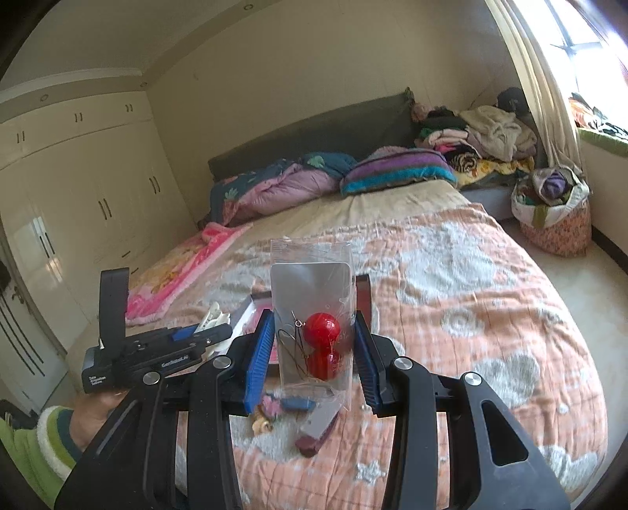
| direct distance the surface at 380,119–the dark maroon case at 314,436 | 2.18 m |
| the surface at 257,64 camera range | 1.90 m |
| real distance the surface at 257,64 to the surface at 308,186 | 1.76 m |
